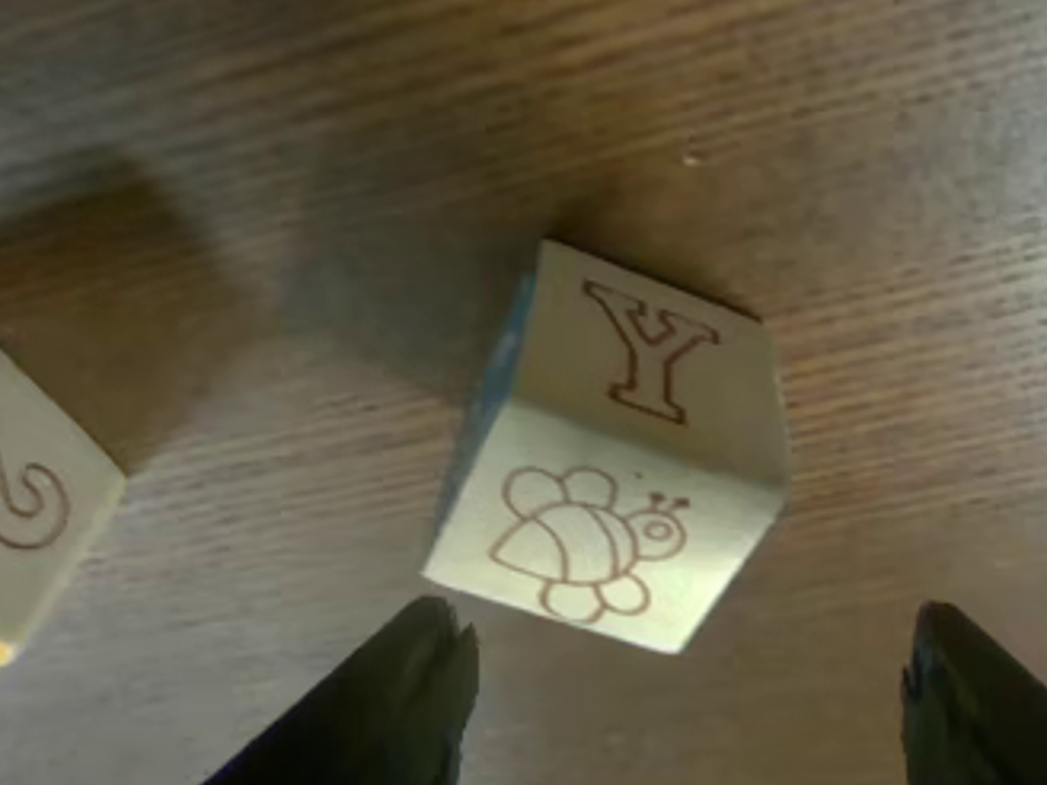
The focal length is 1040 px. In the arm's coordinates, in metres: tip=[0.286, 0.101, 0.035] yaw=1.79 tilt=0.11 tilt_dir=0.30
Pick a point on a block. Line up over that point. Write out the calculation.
Block: pixel (611, 454)
Going straight down, the gripper lands at: (678, 530)
Gap right in the image ≈ -0.006 m
Gap up in the image ≈ 0.010 m
Image right, in the arm's axes = (cos(yaw), sin(yaw)) = (cos(1.79), sin(1.79)) = (-0.217, 0.976)
Image up, in the arm's axes = (-sin(yaw), cos(yaw)) = (-0.976, -0.217)
Move = gap right × image right + gap up × image up = -0.006 × (-0.217, 0.976) + 0.010 × (-0.976, -0.217) = (-0.008, -0.008) m
New position = tip + move = (0.286, 0.101) + (-0.008, -0.008) = (0.278, 0.093) m
Distance to move = √((-0.008)² + (-0.008)²) = 0.011 m
Lined up before the move (within 0.02 m)? 0.011 < 0.02, so yes
